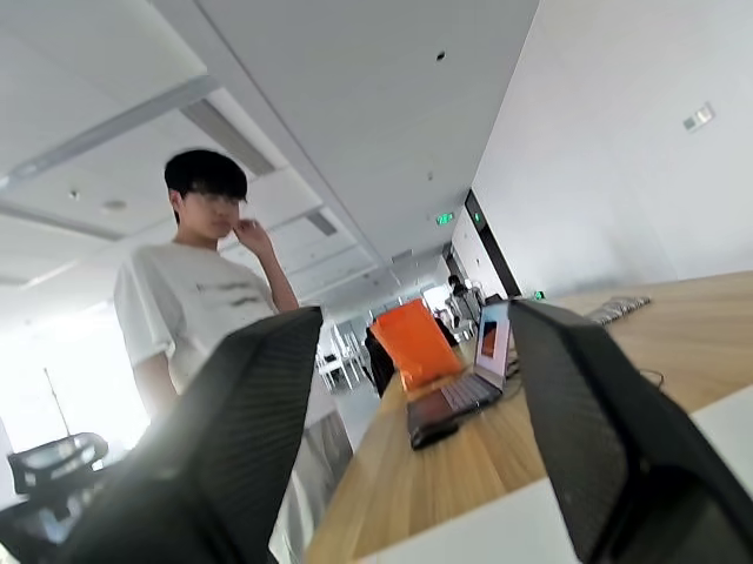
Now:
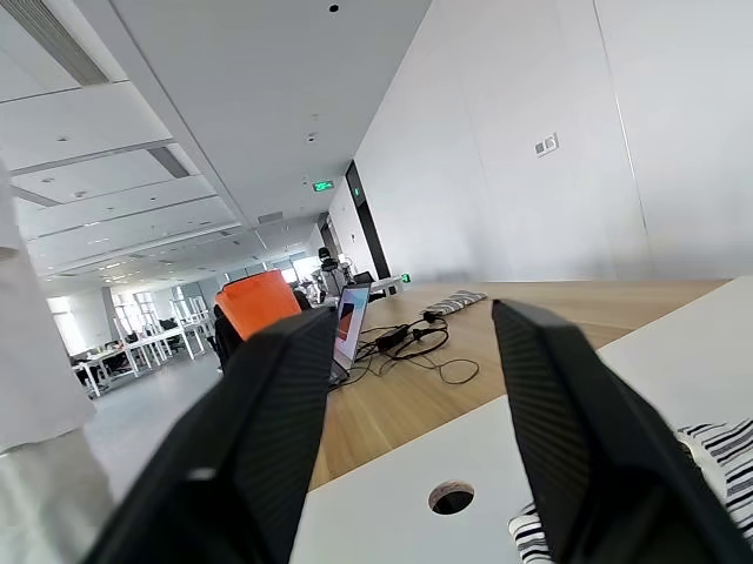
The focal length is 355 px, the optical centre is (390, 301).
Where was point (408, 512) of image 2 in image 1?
hidden
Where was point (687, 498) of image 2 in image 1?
on the gripper
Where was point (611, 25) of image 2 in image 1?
out of view
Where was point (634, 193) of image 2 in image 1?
out of view
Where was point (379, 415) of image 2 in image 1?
hidden
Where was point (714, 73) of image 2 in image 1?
out of view
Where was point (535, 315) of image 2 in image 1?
on the gripper
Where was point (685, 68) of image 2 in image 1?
out of view
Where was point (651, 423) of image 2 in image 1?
on the gripper
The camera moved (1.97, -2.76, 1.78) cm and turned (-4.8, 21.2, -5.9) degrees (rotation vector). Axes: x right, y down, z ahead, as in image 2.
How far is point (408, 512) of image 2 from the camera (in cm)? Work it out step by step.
Same point in image 1: hidden, so can't triangulate
Estimated depth ≈ 38.1 cm
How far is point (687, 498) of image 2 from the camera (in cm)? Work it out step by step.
Same point in image 1: it moves with the camera, so can't triangulate
Estimated depth ≈ 4.6 cm
